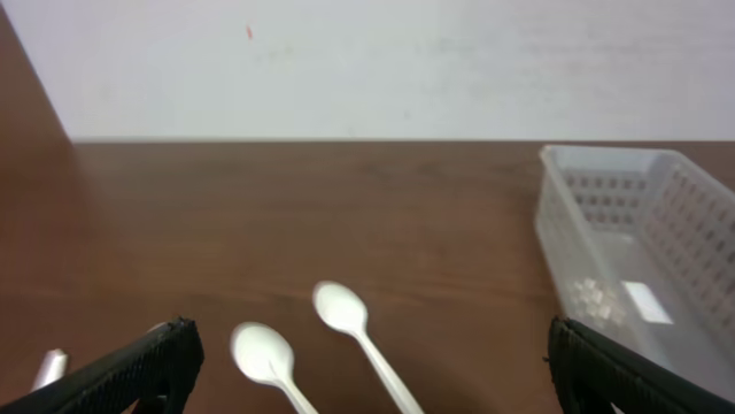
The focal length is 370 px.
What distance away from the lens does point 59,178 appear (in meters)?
0.518

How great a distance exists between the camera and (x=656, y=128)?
1.923 ft

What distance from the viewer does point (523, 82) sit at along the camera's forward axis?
555mm

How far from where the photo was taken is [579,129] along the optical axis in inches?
23.28

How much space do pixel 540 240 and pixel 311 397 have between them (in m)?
0.274

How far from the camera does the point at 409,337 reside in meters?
0.289

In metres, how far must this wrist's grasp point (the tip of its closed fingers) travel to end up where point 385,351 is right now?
0.199

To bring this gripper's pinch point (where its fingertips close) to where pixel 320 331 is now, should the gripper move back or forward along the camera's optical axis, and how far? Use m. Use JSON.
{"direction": "forward", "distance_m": 0.199}

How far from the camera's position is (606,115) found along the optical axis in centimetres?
57.8

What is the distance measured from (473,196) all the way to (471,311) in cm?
18.8

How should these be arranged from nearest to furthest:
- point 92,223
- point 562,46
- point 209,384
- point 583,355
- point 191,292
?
1. point 583,355
2. point 209,384
3. point 191,292
4. point 92,223
5. point 562,46

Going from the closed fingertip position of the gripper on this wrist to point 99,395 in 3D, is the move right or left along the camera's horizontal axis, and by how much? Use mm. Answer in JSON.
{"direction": "left", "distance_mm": 45}

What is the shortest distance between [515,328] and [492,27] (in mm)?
414

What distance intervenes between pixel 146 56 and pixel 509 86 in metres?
0.546

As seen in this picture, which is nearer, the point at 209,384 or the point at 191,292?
the point at 209,384

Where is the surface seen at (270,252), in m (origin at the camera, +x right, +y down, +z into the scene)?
(-0.102, 0.045, 0.378)

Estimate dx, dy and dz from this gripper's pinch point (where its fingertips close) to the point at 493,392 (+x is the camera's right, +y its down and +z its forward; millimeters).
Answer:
(84, 91, 156)

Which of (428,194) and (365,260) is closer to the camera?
(365,260)

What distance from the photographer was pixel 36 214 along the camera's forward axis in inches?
17.41

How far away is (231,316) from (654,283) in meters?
0.367

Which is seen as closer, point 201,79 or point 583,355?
point 583,355

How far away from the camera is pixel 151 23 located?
528mm

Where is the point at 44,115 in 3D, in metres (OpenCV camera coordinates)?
(-0.521, -0.147, 0.588)

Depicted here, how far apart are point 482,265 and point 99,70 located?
2.049 feet

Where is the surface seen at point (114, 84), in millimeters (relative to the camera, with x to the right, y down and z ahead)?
(-401, -193, 578)

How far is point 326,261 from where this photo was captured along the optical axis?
0.365m

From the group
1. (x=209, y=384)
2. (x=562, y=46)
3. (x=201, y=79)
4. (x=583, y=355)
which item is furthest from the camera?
(x=201, y=79)
